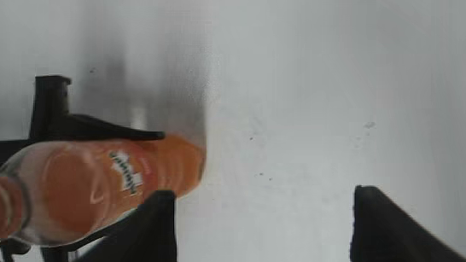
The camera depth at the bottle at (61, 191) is 22 cm.
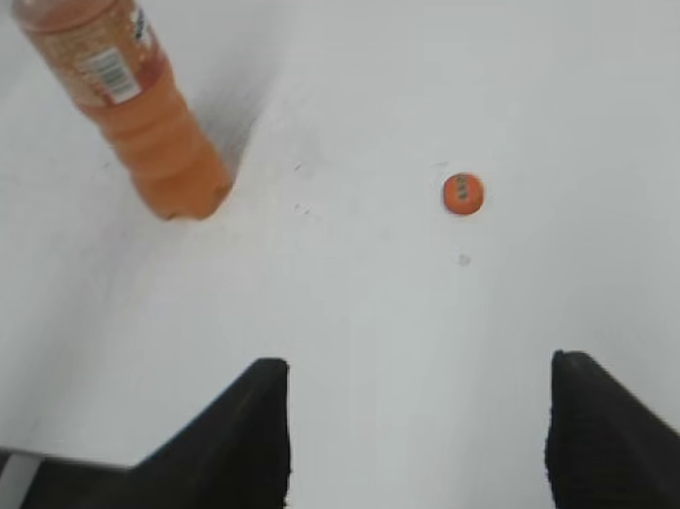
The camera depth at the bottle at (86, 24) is 34 cm.
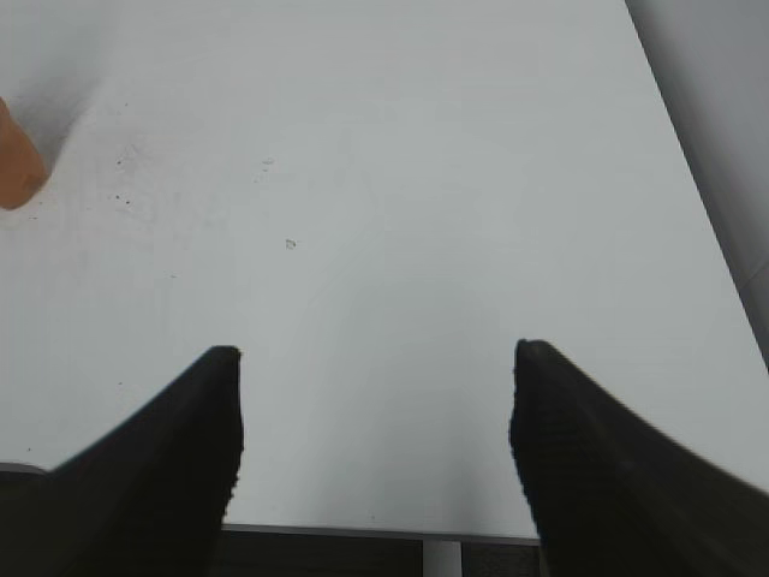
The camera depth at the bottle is 41 cm.
